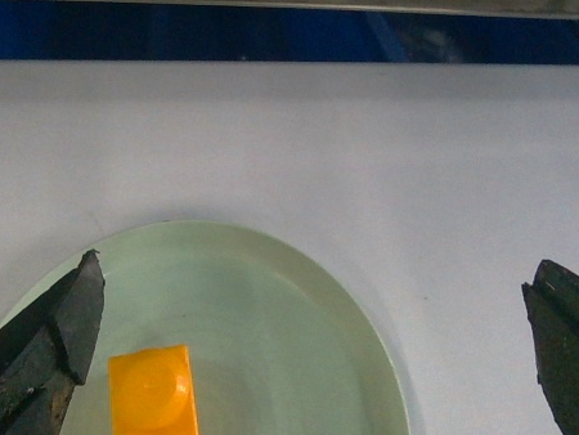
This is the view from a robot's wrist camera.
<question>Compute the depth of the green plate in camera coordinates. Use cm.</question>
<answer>24</answer>
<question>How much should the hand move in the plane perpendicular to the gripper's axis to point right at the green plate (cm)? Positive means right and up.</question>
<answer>(-1, -12)</answer>
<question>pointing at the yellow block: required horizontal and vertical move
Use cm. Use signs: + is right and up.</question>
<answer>(-5, -8)</answer>
